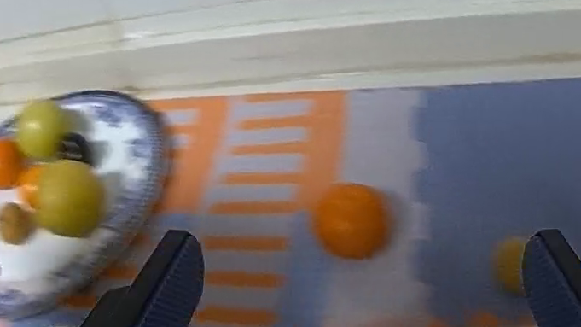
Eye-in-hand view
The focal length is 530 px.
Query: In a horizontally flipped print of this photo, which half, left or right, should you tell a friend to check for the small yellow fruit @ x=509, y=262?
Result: Left.
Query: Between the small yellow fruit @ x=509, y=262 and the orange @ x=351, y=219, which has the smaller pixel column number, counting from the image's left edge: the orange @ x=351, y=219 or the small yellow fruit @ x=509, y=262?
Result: The orange.
